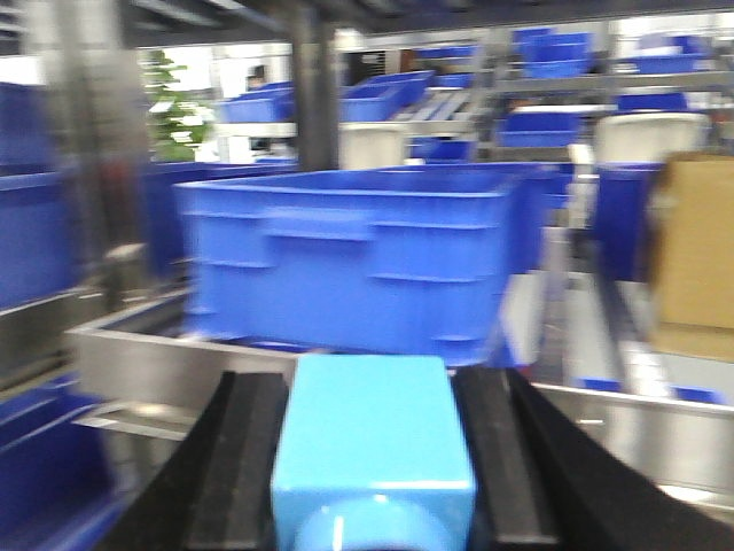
(1) I'm trying to tell which is farther from the camera, the cardboard box @ (694, 247) or the light blue block @ (373, 441).
A) the cardboard box
B) the light blue block
Solution: A
(2) I'm trying to tell which is farther from the camera, pixel (678, 411) or pixel (207, 371).
A) pixel (678, 411)
B) pixel (207, 371)
Solution: B
(3) I'm trying to tell which is farther from the camera, pixel (392, 303) or pixel (130, 162).
A) pixel (392, 303)
B) pixel (130, 162)
Solution: B
(4) I'm trying to tell which is farther from the camera, pixel (446, 437) or pixel (310, 235).
A) pixel (446, 437)
B) pixel (310, 235)
Solution: B
(5) Distance, pixel (130, 162) to the light blue block @ (373, 441)?
A) 25.1 inches
B) 63.2 inches
C) 15.8 inches
D) 39.8 inches
Solution: A
